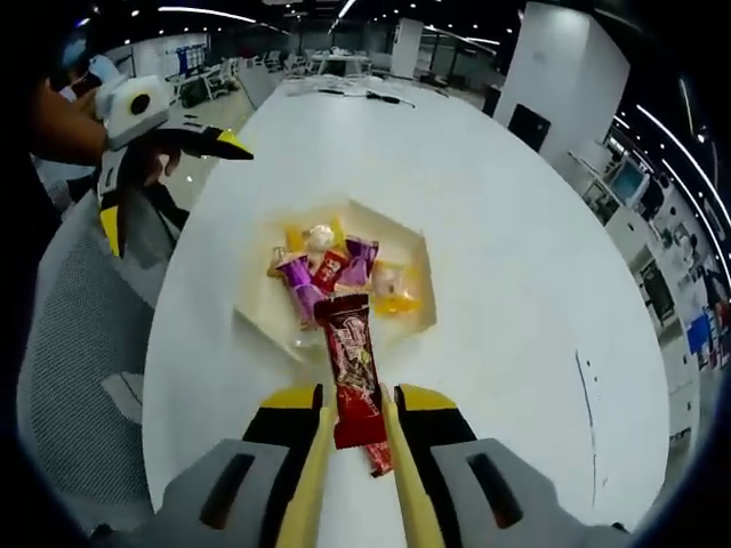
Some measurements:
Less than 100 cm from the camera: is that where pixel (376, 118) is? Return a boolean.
true
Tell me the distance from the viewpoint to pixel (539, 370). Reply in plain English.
23.0 cm, roughly.
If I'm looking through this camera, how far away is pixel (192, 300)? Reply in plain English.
Close to 23.5 cm.
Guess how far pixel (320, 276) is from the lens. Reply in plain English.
Around 25.6 cm.
